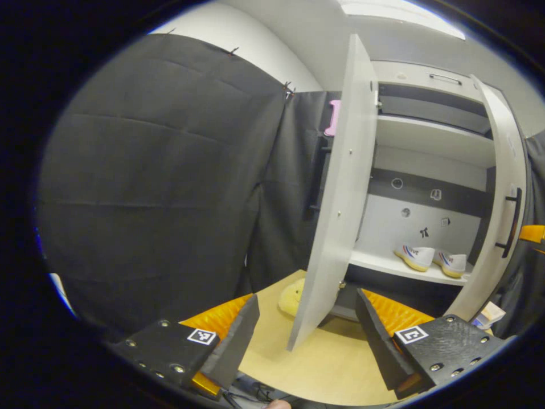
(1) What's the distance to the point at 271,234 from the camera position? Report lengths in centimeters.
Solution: Roughly 53.7 centimeters from the viewpoint.
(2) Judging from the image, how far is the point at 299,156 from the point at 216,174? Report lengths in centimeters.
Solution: Just about 24.4 centimeters.
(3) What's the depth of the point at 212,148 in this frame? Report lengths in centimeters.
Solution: 42.1 centimeters.
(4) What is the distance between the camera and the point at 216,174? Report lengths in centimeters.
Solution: 44.5 centimeters or so.
